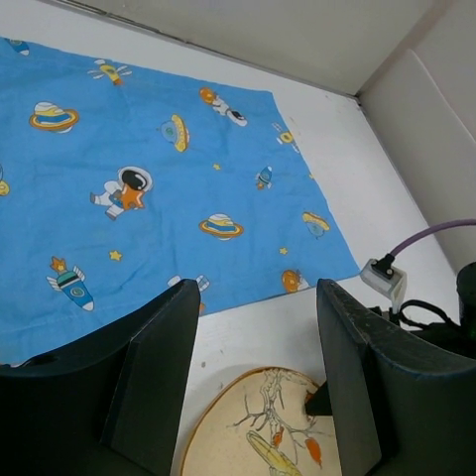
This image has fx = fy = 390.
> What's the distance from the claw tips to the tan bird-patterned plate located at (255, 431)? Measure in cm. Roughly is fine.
26
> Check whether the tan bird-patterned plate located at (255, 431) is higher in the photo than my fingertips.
no
